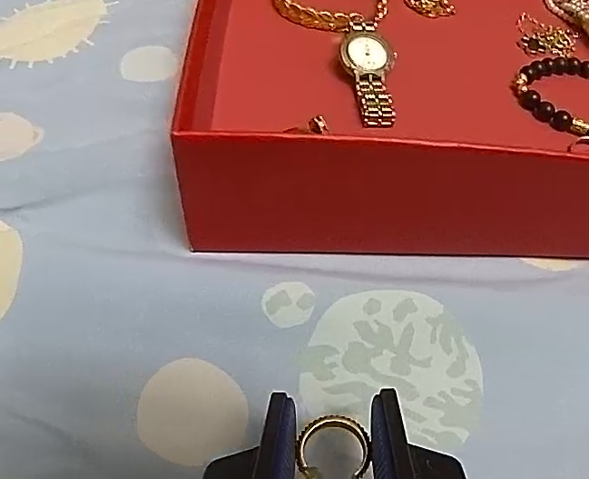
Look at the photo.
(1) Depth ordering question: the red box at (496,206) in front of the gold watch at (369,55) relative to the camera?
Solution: yes
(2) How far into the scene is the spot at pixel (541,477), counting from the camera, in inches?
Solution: Somewhere near 5.3 inches.
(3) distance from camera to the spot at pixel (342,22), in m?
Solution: The camera is 0.241 metres from the spot at pixel (342,22).
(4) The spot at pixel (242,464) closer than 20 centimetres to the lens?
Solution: yes
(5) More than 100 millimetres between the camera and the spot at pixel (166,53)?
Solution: yes
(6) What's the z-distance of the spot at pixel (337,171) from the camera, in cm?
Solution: Close to 14.1 centimetres.
